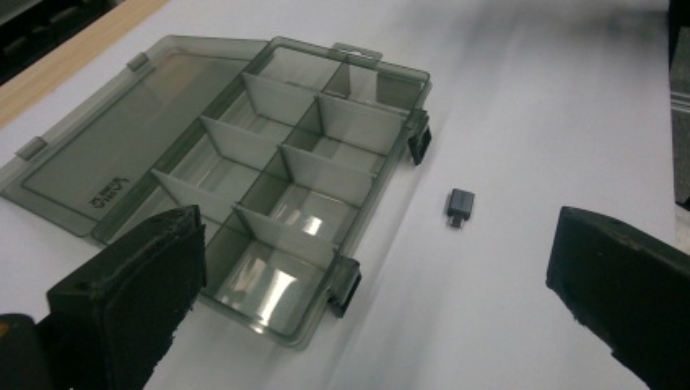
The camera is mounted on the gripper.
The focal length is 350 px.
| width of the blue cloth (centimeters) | no blue cloth in this image |
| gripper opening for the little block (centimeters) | 1.6 |
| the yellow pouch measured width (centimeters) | can't see any yellow pouch |
